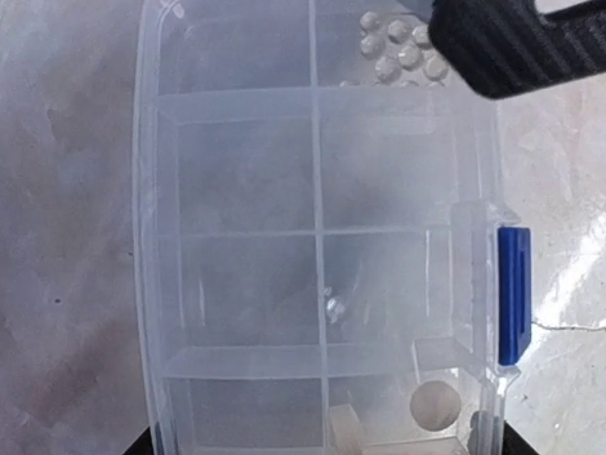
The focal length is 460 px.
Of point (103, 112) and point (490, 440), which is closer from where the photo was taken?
point (490, 440)

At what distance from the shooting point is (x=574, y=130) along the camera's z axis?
136 millimetres

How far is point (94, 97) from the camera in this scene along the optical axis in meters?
0.144

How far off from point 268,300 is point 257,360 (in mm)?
43

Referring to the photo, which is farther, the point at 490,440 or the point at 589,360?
the point at 589,360

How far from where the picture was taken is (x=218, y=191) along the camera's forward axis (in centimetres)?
15.4

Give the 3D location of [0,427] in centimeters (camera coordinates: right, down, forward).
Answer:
(-11.8, 7.7, 13.8)

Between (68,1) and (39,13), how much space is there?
14 mm

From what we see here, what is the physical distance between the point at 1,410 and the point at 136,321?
0.241 ft

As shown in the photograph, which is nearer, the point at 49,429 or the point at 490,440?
the point at 490,440

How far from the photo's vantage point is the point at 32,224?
0.142 m

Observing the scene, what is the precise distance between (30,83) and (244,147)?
8.8cm

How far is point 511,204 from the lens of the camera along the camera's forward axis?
135 millimetres

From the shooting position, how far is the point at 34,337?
0.140 meters

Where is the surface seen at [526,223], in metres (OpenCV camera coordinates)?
(0.072, -0.001, 0.135)

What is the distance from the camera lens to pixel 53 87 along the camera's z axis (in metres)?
0.145

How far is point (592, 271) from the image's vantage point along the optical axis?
0.435 feet

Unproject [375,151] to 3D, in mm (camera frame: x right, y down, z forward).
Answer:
(24, -25, 146)

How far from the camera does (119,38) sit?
0.145 metres

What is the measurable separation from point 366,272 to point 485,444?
7.9 centimetres

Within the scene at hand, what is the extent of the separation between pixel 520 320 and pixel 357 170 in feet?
0.266
